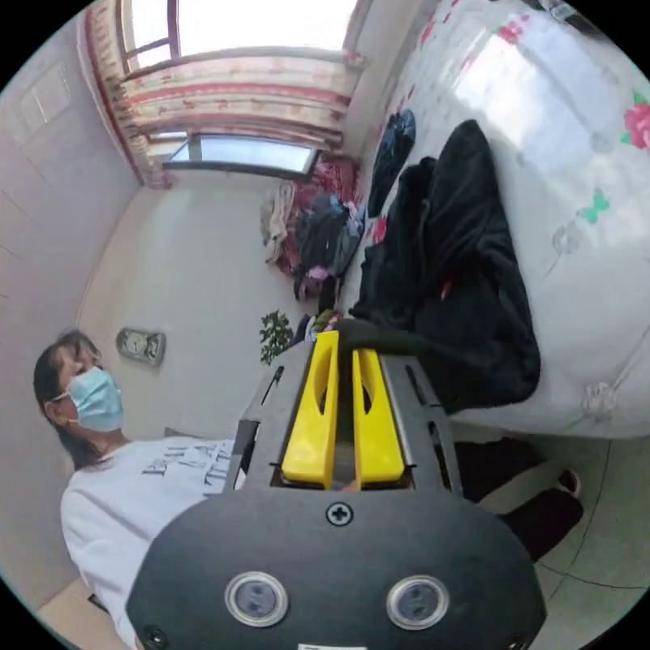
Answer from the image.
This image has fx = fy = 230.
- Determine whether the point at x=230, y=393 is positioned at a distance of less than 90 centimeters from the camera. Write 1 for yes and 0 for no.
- 0
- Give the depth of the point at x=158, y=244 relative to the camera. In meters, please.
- 1.755 meters or so.
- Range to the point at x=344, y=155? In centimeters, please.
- I'd say 168.0 centimeters.
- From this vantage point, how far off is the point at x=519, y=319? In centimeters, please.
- I'd say 15.8 centimeters.
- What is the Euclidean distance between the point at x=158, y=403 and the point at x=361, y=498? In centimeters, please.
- Approximately 211.3 centimeters.
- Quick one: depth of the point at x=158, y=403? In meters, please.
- I'd say 1.519 meters.
